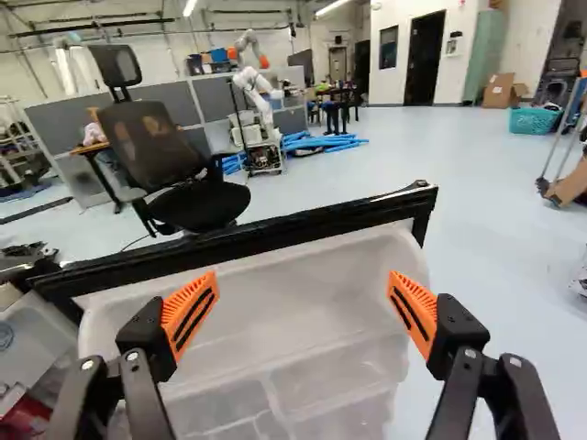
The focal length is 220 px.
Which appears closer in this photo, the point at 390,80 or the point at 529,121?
the point at 529,121

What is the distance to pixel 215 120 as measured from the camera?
3.248m

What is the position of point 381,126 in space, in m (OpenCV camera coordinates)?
(1.696, -2.225, 4.714)

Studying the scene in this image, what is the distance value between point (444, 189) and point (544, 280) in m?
1.131

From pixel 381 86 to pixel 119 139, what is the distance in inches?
321.34

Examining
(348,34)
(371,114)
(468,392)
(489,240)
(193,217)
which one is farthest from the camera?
(348,34)

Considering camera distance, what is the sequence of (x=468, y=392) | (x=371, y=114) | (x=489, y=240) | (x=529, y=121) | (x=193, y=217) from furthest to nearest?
(x=371, y=114) → (x=529, y=121) → (x=489, y=240) → (x=193, y=217) → (x=468, y=392)

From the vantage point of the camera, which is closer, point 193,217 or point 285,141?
point 193,217

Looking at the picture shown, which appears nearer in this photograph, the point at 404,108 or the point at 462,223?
the point at 462,223

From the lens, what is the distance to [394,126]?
15.159ft

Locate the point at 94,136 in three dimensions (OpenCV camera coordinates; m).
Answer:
(-2.165, -0.971, 2.237)

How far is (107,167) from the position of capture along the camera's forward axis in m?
2.586

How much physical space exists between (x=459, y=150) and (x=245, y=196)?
116.73 inches

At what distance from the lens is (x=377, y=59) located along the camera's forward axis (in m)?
6.886

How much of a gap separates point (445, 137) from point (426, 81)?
12.887ft

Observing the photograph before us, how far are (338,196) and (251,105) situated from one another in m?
1.969

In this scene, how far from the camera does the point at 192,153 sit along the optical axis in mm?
1381

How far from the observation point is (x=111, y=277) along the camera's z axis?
23.6cm

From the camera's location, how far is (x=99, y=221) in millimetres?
2319

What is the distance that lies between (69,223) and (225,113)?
239.0 cm

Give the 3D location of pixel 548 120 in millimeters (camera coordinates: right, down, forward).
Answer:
(3322, -1466, 2823)

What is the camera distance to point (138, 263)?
239 mm

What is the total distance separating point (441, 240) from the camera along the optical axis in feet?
4.711
